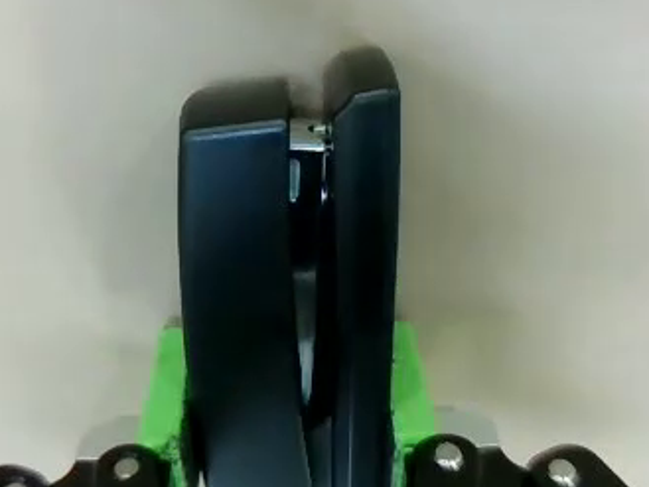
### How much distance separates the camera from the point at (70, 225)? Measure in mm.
144

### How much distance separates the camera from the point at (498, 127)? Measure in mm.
136

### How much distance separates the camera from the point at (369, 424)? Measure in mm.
124

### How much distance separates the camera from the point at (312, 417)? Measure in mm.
127

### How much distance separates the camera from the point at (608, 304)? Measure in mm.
153

